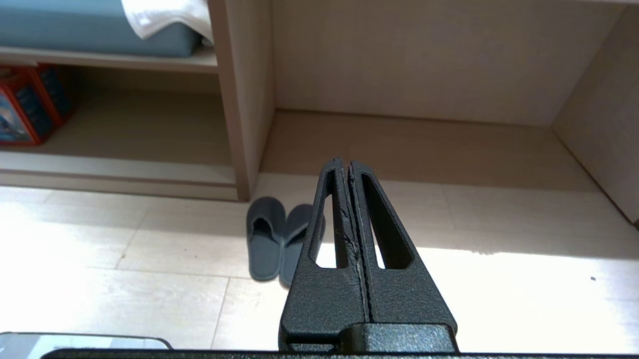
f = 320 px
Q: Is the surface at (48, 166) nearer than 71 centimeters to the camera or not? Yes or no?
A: no
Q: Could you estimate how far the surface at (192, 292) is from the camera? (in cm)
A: around 76.7 centimeters
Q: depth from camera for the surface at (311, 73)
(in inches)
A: around 48.8 inches
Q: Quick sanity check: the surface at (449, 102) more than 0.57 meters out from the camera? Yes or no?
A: yes
